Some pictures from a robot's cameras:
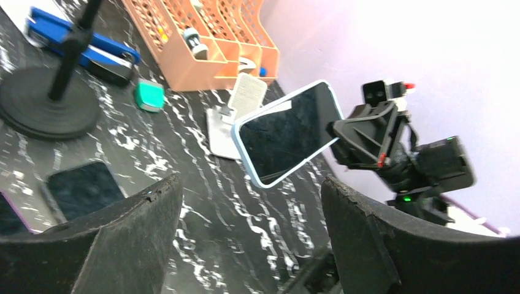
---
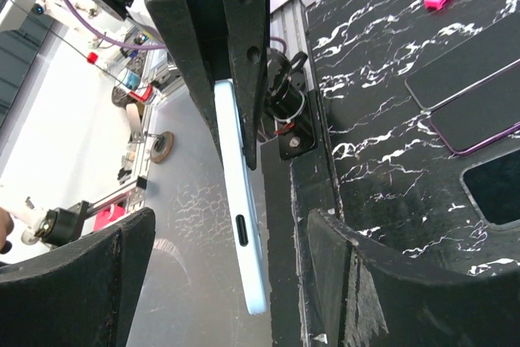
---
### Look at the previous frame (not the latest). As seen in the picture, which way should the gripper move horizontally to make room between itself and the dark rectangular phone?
Right.

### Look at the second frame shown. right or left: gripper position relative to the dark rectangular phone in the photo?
Left.

